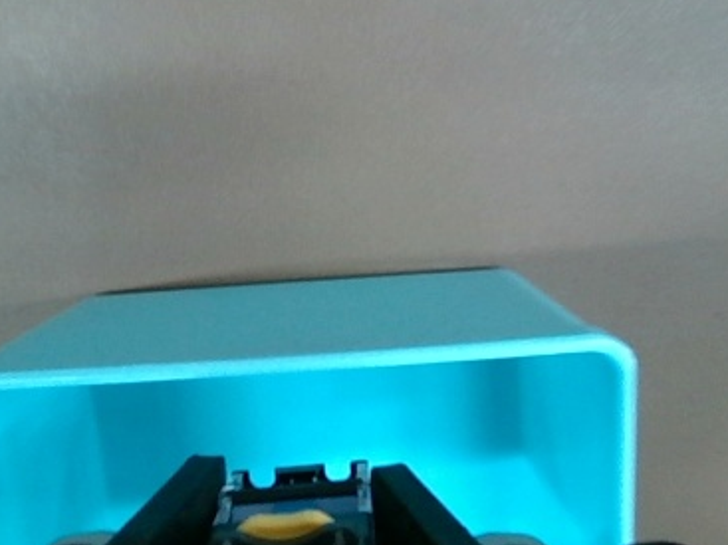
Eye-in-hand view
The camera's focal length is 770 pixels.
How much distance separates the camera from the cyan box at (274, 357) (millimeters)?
Estimated at 158 millimeters.
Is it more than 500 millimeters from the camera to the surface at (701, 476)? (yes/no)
No.
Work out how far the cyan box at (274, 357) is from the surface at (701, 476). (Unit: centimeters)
I'd say 15.8 centimeters.
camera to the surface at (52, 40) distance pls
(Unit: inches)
8.0 inches from the camera.
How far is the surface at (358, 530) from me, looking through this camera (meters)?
0.132 meters, roughly.
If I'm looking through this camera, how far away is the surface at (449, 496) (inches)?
About 9.7 inches.
